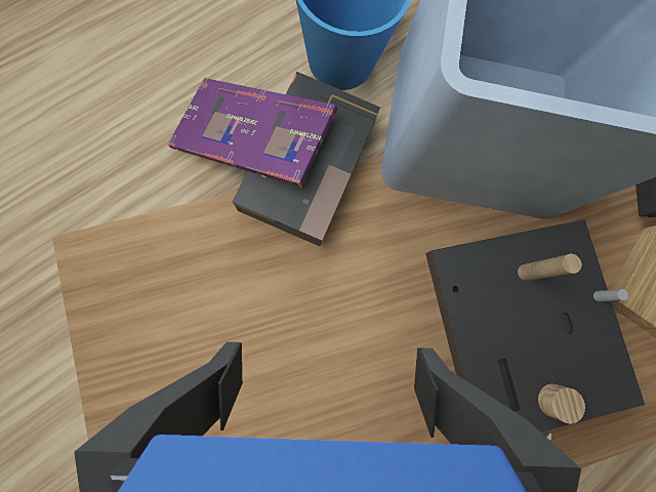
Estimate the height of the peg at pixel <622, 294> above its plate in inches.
0.9 in.
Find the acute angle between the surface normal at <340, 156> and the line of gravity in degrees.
0 deg.
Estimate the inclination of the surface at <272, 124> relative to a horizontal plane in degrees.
21 deg.
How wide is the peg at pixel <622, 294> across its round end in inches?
0.3 in.
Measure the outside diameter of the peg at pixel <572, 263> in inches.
0.5 in.
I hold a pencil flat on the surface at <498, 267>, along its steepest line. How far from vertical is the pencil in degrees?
90 deg.
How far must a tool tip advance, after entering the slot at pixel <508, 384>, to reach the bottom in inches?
0.2 in.
